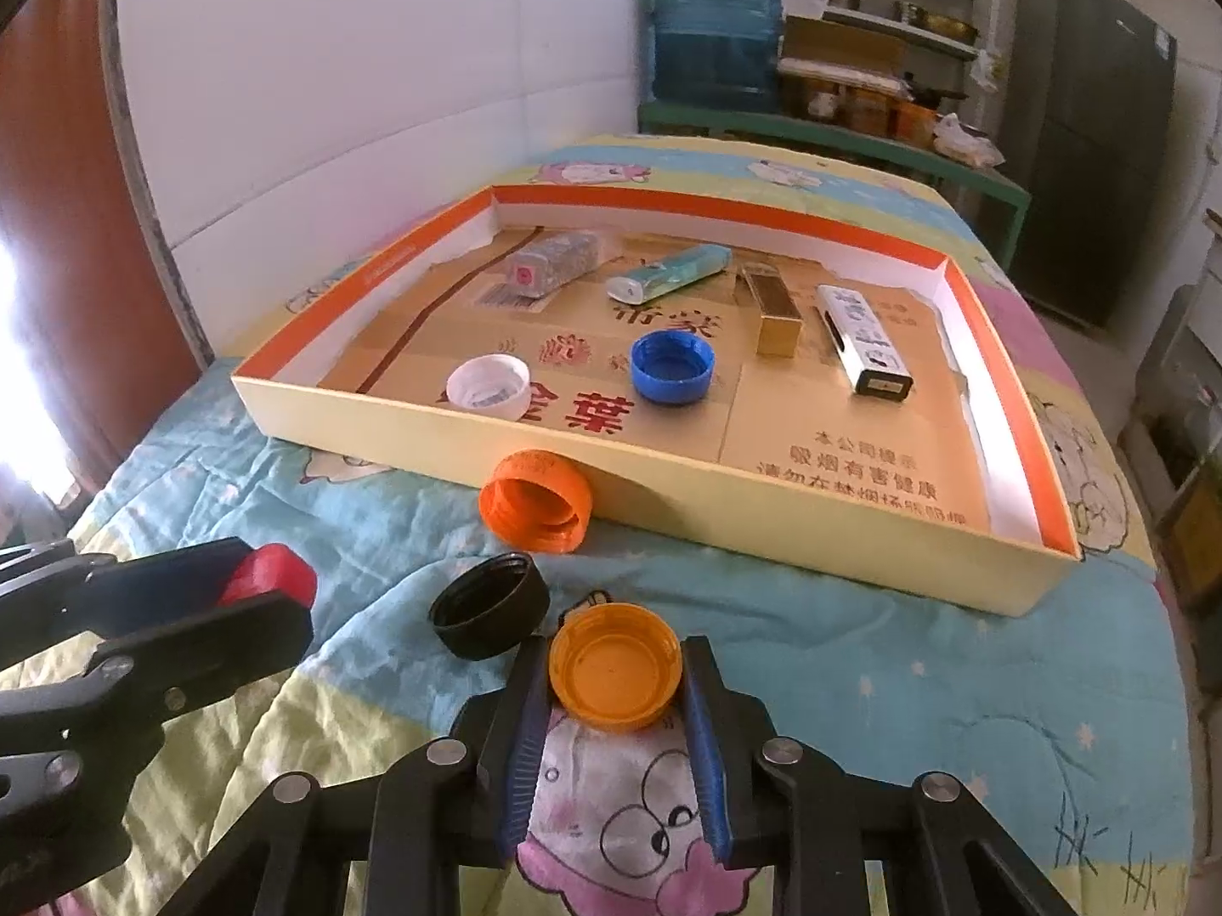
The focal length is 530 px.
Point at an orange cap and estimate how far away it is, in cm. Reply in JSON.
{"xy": [617, 678], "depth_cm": 11.6}
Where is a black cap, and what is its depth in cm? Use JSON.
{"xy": [491, 606], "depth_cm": 12.6}
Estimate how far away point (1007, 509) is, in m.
0.149
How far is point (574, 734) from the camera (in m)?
0.116
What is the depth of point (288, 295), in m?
0.279
